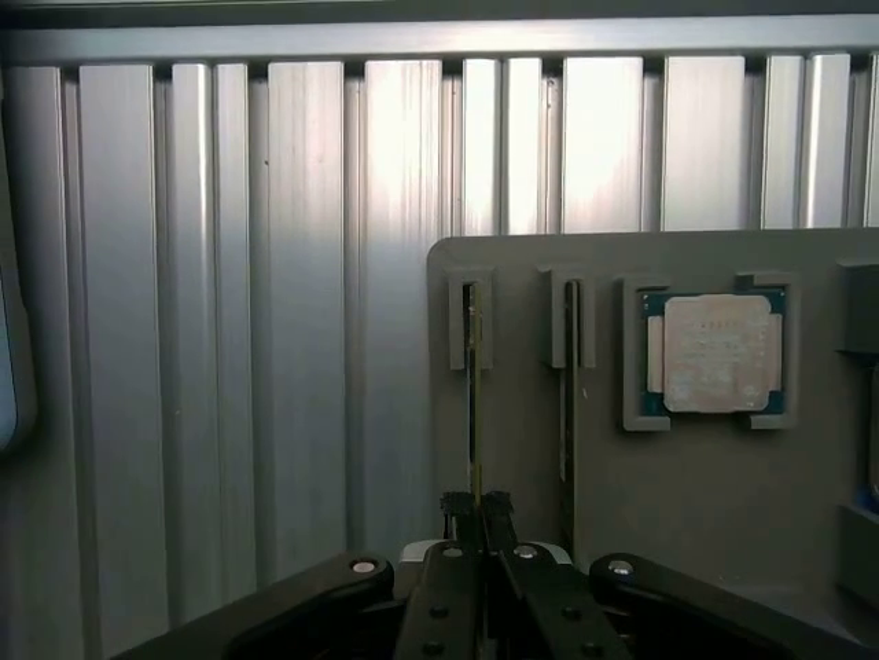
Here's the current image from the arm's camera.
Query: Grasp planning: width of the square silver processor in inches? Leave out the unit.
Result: 1.7
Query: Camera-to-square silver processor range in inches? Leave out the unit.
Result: 7.8
